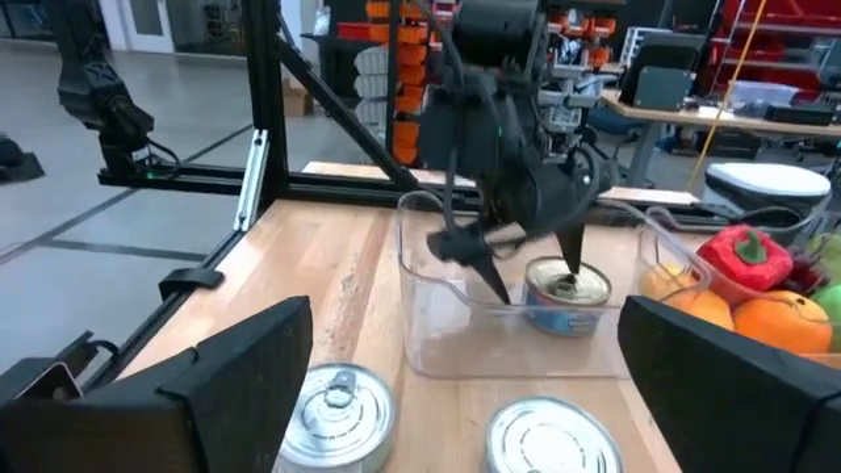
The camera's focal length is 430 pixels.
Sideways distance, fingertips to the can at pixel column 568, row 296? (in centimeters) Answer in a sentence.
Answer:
Taken left-right from the claw, the can at pixel column 568, row 296 is located 12.9 centimeters to the right.
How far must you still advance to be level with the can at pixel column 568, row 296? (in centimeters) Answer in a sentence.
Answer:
Moving straight along its axis, the tool tip reaches the level of the can at pixel column 568, row 296 after 26.8 centimeters.
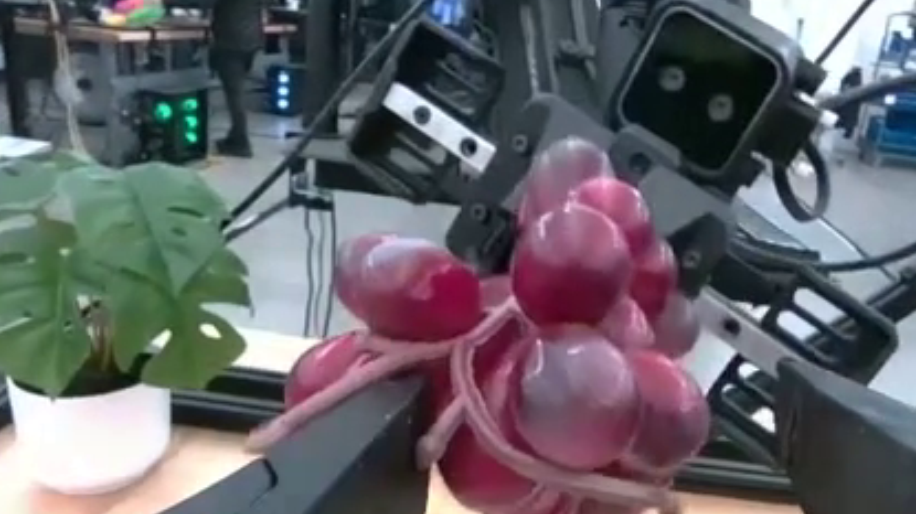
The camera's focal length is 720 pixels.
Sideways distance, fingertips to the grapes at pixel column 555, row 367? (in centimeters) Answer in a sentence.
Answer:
Taken left-right from the claw, the grapes at pixel column 555, row 367 is located 0.8 centimeters to the left.
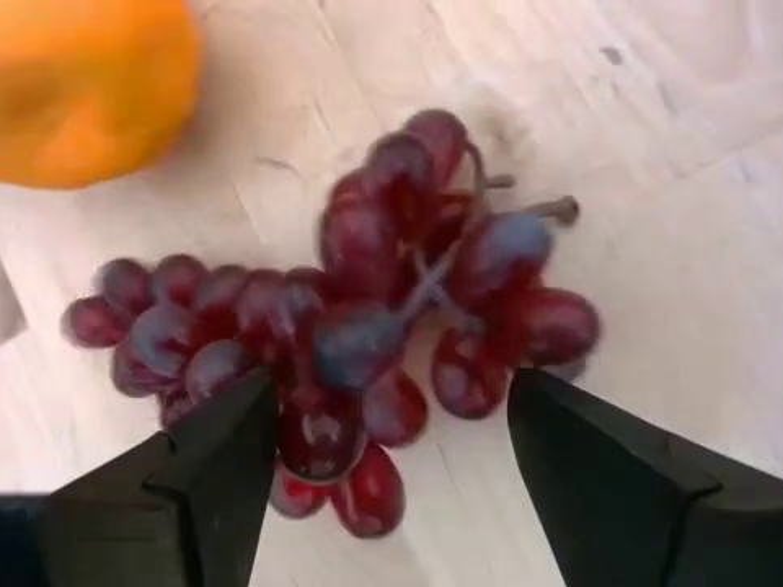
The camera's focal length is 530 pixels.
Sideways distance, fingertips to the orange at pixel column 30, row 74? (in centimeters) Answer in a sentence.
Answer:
Taken left-right from the claw, the orange at pixel column 30, row 74 is located 7.6 centimeters to the left.
